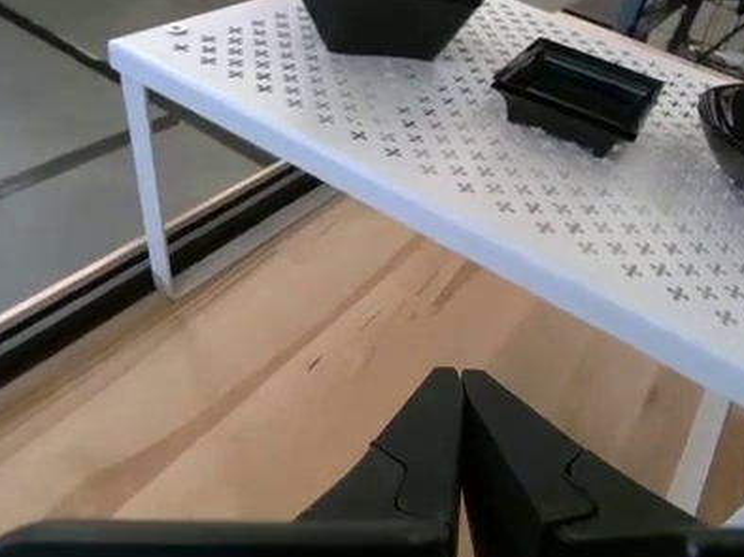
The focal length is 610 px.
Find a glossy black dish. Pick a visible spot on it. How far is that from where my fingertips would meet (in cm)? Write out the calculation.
Where the fingertips would meet: at (469, 403), depth ≈ 11.0 cm
Glossy black dish: at (578, 95), depth ≈ 26.5 cm
Forward = object depth - fingertip depth = 26.5 - 11.0 = 15.5 cm
Right of the fingertips ≈ 6.2 cm
Down from the fingertips ≈ -10.6 cm
Distance = √(forward² + right² + down²) = √(15.5² + 6.2² + (-10.6)²) = 19.8 cm
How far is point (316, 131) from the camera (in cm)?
23.0
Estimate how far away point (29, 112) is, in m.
1.892
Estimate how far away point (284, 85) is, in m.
0.252
